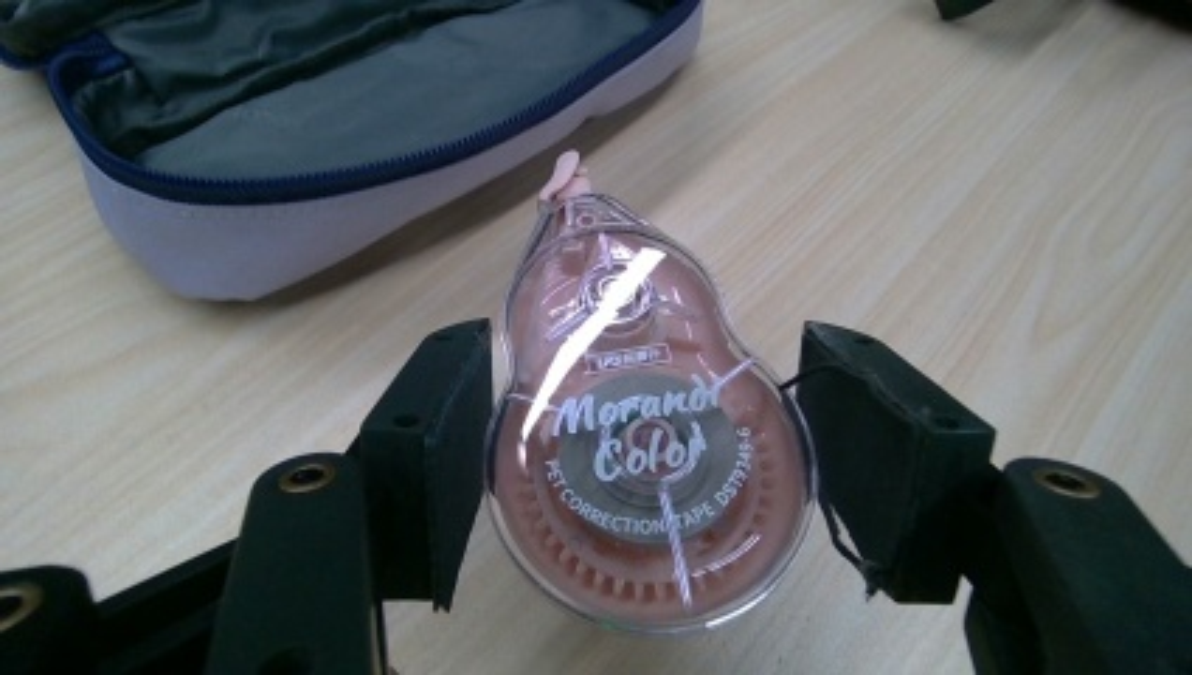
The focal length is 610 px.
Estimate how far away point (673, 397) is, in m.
0.08
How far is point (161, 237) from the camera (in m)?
0.15
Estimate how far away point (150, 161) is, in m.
0.20
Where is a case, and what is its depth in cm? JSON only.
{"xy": [282, 122], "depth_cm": 21.4}
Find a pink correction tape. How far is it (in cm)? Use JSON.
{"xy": [650, 473], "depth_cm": 7.7}
